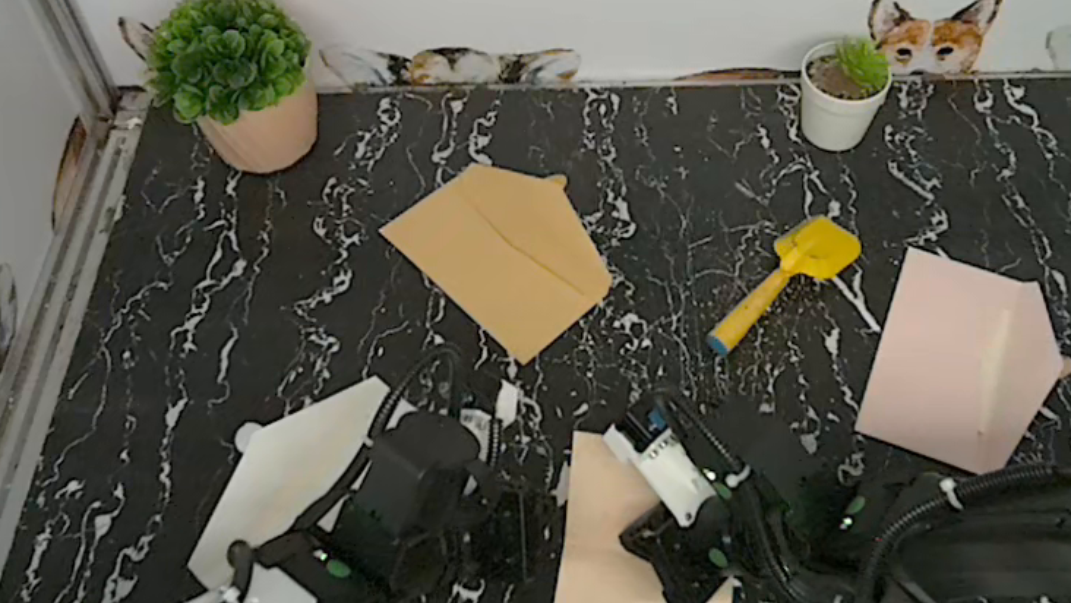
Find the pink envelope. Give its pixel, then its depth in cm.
(970, 362), 100.8 cm
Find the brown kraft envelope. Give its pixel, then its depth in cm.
(514, 248), 109.1 cm
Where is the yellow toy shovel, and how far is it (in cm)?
(820, 249), 108.9 cm
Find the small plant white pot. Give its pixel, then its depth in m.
(844, 76), 1.125 m
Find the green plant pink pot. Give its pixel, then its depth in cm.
(234, 69), 103.8 cm
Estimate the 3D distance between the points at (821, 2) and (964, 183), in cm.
25.1
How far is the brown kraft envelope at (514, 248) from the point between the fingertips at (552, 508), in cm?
29.8
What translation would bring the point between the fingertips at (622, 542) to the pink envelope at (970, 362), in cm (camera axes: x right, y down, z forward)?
32.6, -12.6, 12.0
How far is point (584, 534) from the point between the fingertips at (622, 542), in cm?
3.1
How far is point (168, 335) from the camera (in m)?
1.04
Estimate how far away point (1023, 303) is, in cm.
105.9
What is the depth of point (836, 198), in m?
1.14
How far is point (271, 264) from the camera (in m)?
1.10
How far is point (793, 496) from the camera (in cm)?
70.6
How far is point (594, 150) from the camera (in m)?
1.19
